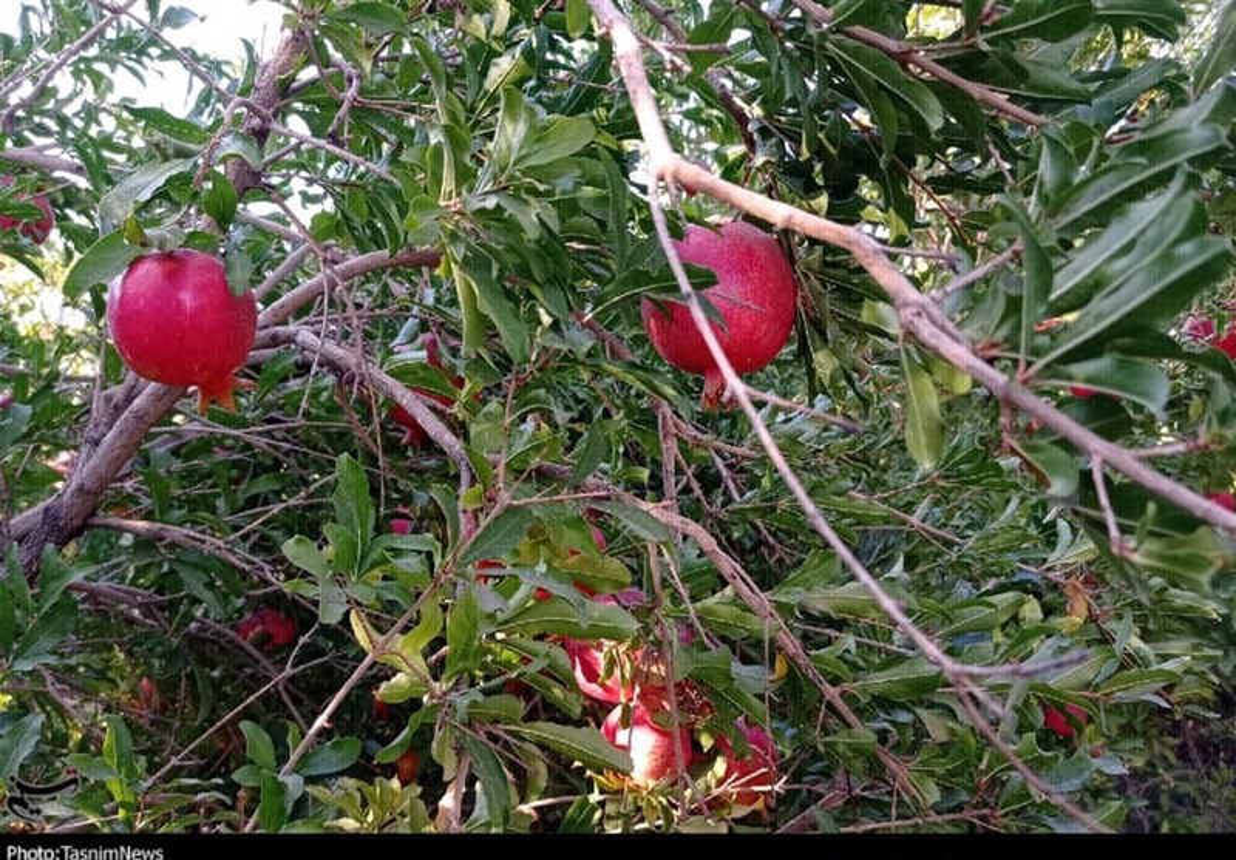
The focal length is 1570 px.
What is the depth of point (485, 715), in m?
0.828
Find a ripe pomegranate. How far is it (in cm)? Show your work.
Location: (734, 300)
Endpoints: (703, 399), (765, 233)
Span in pixels = √((765 - 703)² + (399 - 233)²) = 177 px
True span ≈ 9.9 cm
Distance from the camera = focal length × true span / span in pixels = 1570 × 9.9 / 177 = 87.8 cm
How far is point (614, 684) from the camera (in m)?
0.947
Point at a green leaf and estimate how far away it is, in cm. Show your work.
Location: (572, 619)
Endpoints: (498, 622), (638, 624)
Span in pixels = √((638 - 498)² + (624 - 622)²) = 140 px
True span ≈ 7.4 cm
Distance from the camera = focal length × true span / span in pixels = 1570 × 7.4 / 140 = 83.0 cm
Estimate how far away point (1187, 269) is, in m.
0.599
